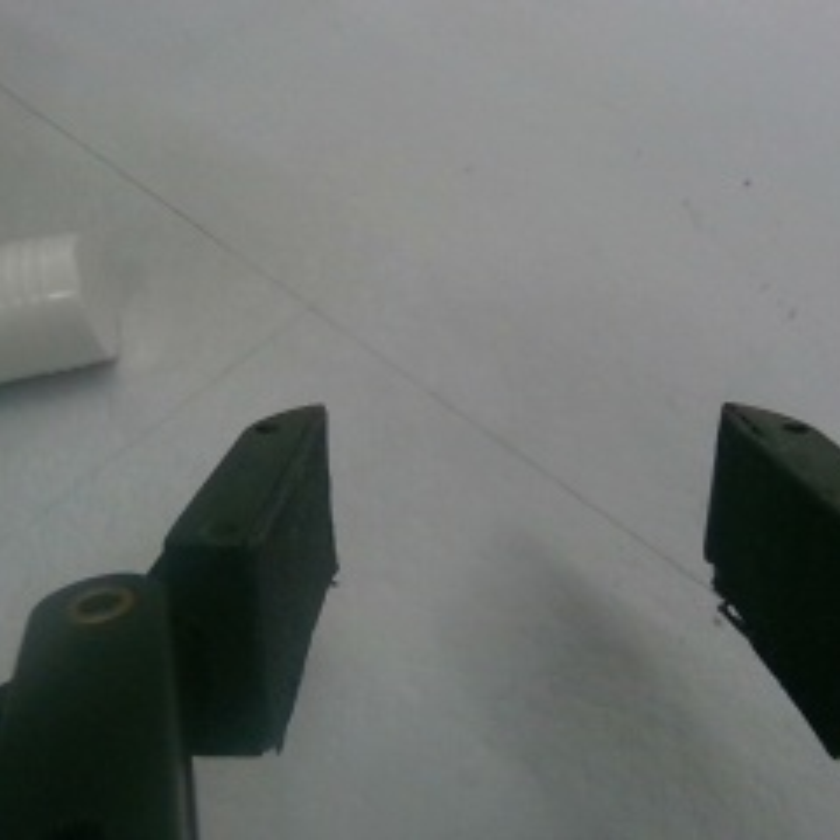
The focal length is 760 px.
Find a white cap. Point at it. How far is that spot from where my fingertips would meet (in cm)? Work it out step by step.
Where the fingertips would meet: pixel (513, 463), depth ≈ 11.2 cm
White cap: pixel (26, 299), depth ≈ 14.0 cm
Ahead = object depth − fingertip depth = 14.0 − 11.2 = 2.8 cm
Right of the fingertips ≈ -8.8 cm
Down from the fingertips ≈ -2.9 cm
Total distance = √(ahead² + right² + down²) = √(2.8² + (-8.8)² + (-2.9)²) = 9.7 cm
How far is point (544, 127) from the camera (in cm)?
21.1
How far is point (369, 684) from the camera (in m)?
0.125
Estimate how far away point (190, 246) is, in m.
0.181
